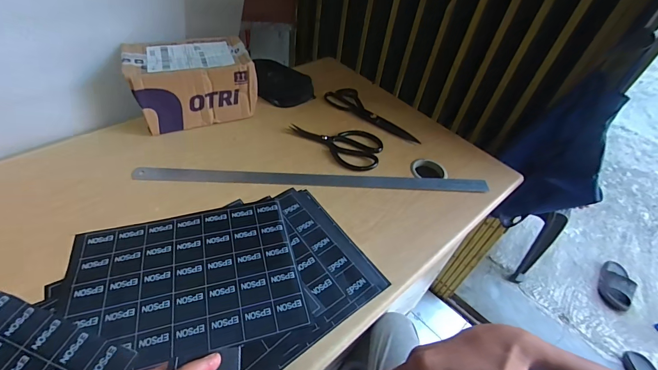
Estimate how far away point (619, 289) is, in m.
1.35
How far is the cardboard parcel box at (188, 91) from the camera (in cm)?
66.2
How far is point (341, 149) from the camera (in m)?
0.65
